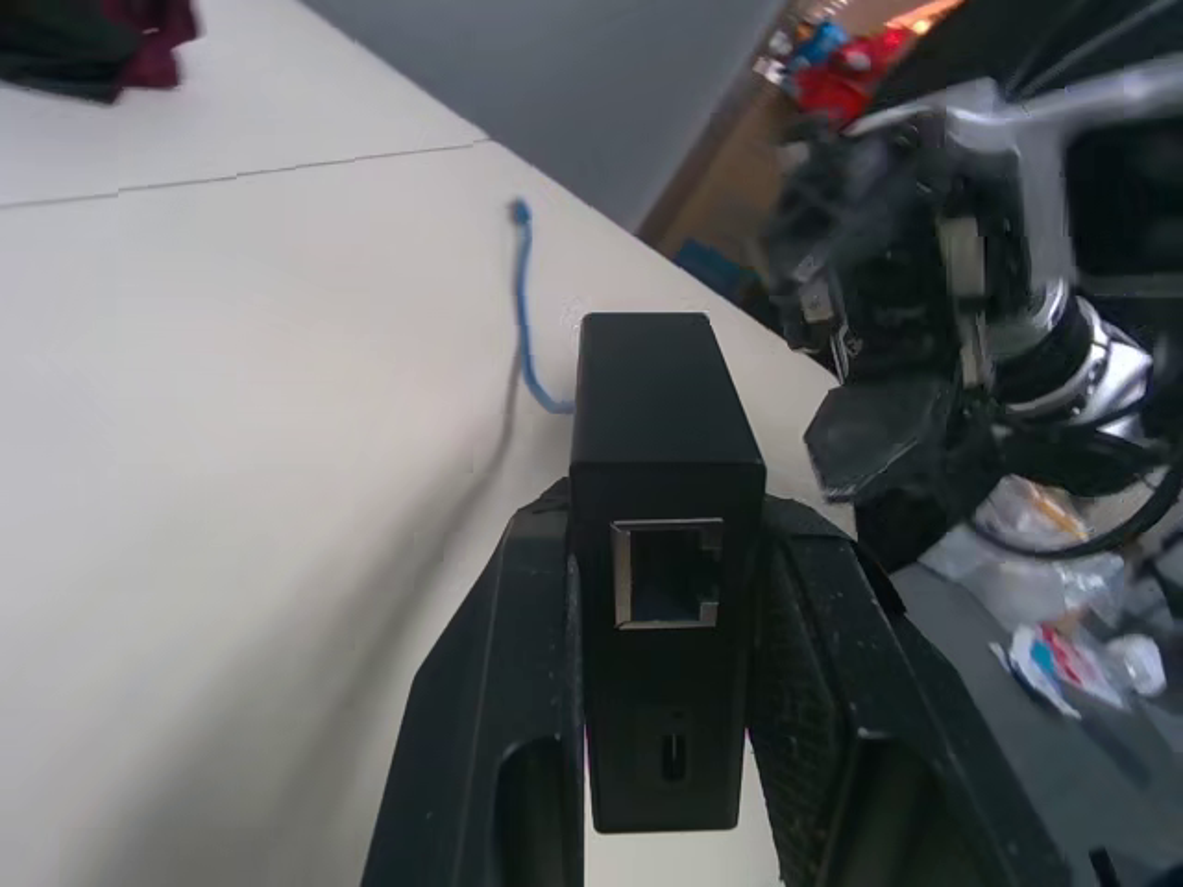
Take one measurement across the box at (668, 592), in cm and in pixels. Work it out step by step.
True size: about 7.3 cm
Edges: (668, 315), (668, 828)
Size in pixels = 828 - 315 = 513 px
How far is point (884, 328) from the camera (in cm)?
18.1
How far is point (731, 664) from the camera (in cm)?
8.0
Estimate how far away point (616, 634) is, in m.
0.080
